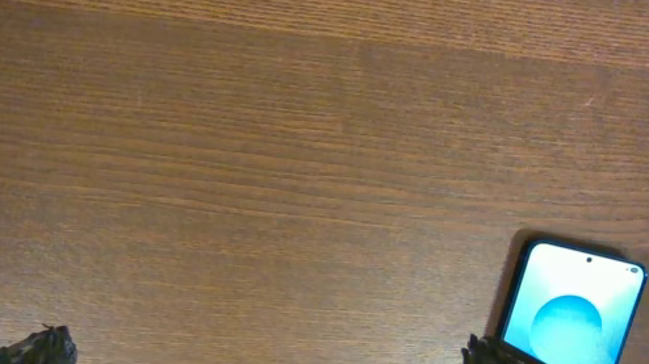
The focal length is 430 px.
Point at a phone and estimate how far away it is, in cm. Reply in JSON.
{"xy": [578, 287], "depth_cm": 25.6}
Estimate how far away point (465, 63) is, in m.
0.247
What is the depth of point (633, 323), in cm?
26.9
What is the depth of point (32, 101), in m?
0.236
